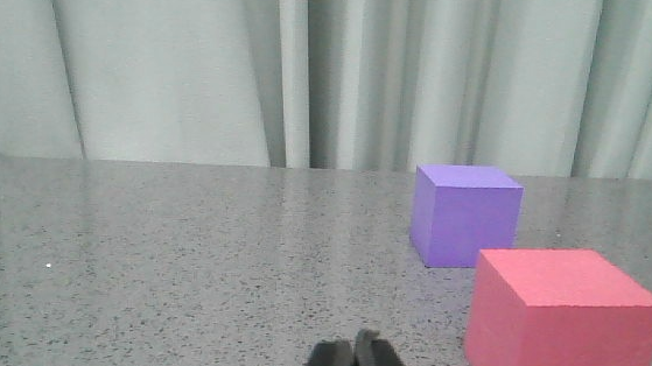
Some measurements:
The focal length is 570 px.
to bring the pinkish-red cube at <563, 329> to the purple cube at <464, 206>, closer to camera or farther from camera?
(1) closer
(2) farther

2

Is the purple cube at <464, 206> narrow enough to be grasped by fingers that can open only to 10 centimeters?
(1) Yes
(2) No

1

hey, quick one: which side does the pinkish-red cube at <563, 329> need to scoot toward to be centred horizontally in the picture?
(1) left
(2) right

1

